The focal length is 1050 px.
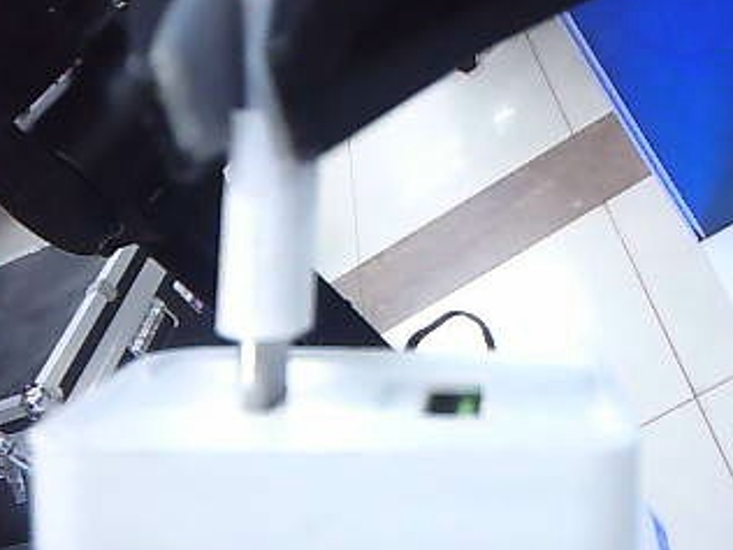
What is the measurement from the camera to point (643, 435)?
64.92 inches

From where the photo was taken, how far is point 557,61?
2.60 m

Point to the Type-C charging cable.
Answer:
[267, 235]

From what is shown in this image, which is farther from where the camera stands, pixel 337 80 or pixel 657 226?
pixel 657 226

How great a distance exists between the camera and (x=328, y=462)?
78mm

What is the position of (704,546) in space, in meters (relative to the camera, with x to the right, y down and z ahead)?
(0.470, 0.378, 1.451)

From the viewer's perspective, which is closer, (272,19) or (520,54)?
(272,19)

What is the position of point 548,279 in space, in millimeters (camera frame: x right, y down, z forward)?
(359, 10, 2058)

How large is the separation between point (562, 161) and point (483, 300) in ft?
1.30

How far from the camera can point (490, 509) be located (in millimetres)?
77

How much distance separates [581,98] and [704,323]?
2.795ft

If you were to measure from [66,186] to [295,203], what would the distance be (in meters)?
0.39

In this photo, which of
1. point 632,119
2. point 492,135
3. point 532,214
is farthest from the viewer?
point 492,135

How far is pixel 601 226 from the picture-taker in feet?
6.77

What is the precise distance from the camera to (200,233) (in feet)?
1.58

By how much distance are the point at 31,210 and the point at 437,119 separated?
237.9cm

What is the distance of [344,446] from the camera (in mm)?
78

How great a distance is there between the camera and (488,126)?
2.60 meters
